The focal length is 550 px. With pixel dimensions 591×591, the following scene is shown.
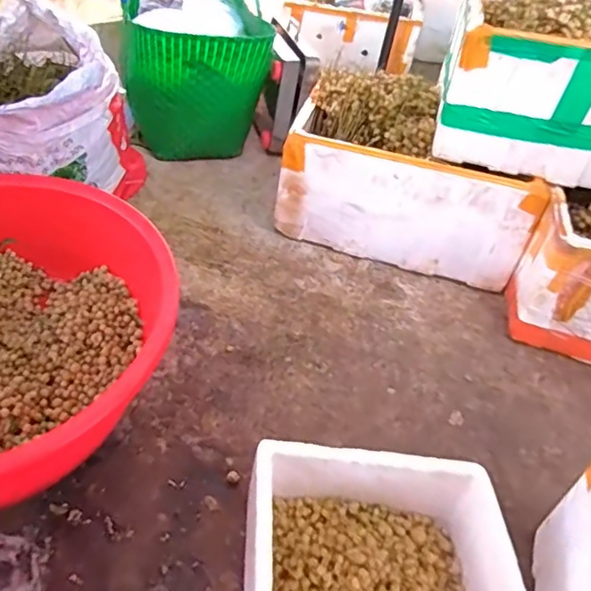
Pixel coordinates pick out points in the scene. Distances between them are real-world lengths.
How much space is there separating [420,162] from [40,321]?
2.861 feet

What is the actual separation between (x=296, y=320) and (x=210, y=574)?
1.711ft

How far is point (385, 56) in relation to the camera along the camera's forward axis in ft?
6.237

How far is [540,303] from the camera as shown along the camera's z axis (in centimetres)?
118.7

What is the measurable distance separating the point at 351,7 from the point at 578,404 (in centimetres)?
163.2

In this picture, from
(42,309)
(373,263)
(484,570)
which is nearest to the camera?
(484,570)

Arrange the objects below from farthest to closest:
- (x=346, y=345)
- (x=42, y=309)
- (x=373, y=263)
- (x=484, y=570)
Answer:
(x=373, y=263), (x=346, y=345), (x=42, y=309), (x=484, y=570)

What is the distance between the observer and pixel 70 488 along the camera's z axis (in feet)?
2.988

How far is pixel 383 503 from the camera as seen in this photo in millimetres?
956

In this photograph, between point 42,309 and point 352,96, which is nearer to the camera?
point 42,309

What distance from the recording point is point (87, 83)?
3.353ft

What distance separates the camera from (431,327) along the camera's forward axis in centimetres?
128.7

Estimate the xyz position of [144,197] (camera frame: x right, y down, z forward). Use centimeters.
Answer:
(-41.9, -27.2, 145.2)

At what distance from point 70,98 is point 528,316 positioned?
1.039 metres

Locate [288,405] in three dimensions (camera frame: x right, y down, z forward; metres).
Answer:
(-0.020, 0.199, 1.093)

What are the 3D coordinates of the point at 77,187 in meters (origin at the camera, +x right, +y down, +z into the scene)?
(-0.496, -0.246, 1.171)

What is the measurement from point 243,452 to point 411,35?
5.674 ft

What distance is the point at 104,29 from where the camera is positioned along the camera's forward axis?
159.5cm

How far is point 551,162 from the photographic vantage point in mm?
1215

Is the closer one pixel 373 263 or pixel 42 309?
pixel 42 309

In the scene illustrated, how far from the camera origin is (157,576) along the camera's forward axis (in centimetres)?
86.1

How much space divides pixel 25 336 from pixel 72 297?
132 mm

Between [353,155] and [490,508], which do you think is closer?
[490,508]
